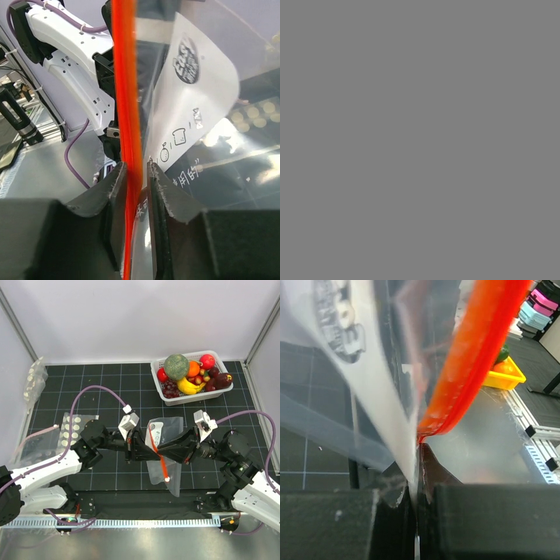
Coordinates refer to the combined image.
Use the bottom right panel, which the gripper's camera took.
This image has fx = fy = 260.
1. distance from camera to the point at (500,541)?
Estimated at 1.3 in.
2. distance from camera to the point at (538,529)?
Estimated at 1.3 in.
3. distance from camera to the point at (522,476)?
Estimated at 24.2 in.
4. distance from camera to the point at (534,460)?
Estimated at 26.4 in.
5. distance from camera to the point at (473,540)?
Estimated at 1.3 in.
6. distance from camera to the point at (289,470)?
Estimated at 15.6 in.
